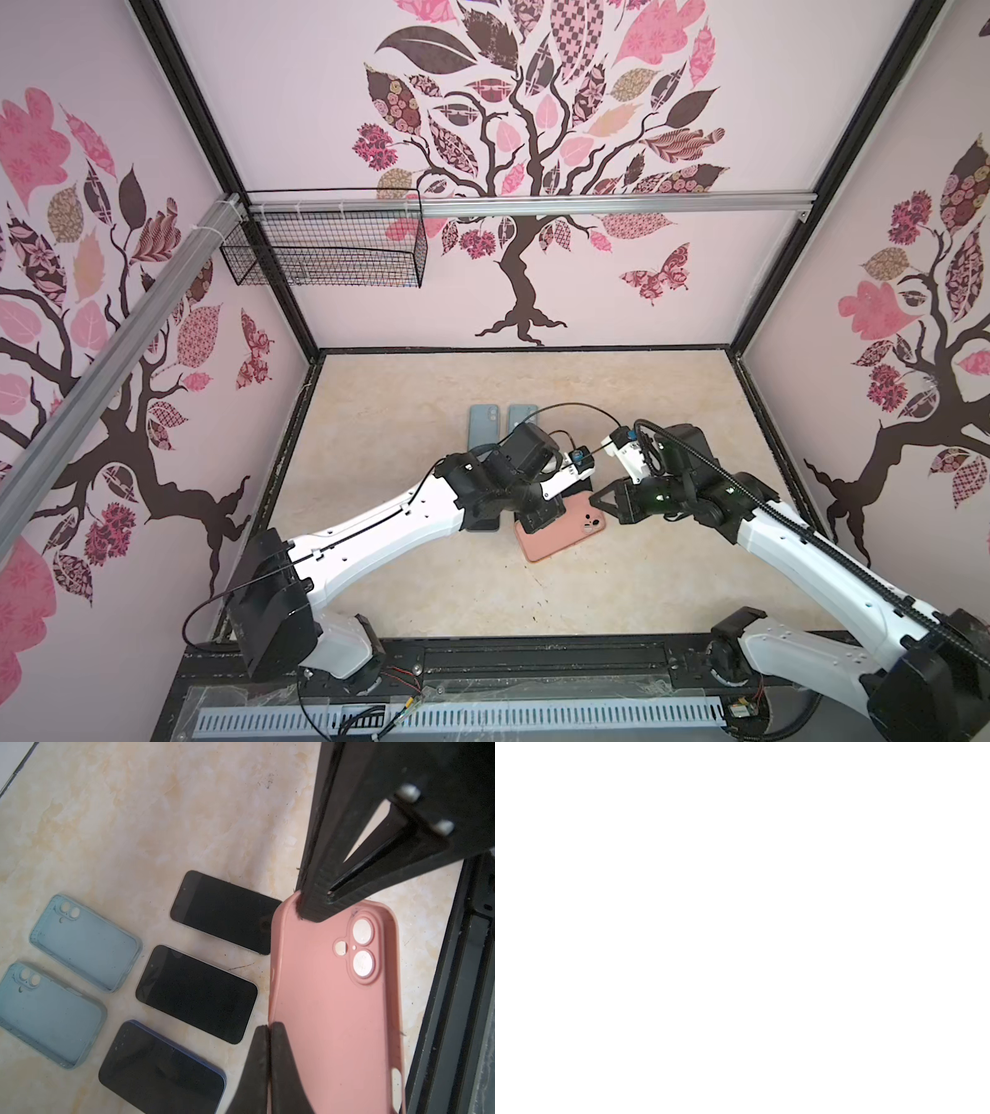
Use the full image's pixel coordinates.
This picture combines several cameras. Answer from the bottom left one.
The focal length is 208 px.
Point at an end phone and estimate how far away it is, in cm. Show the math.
Position in the image: (224, 911)
Edges: (218, 937), (236, 885)
Size in the image = sqrt((236 - 218)^2 + (937 - 885)^2) = 55 px
Actual size ≈ 7.0 cm
Depth = focal length * actual size / size in the image = 208 * 7.0 / 55 = 26.5 cm
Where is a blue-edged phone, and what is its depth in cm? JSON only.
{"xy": [160, 1066], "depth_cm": 24.5}
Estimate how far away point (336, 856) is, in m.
0.081
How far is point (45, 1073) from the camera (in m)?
0.258
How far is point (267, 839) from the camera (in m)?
0.301
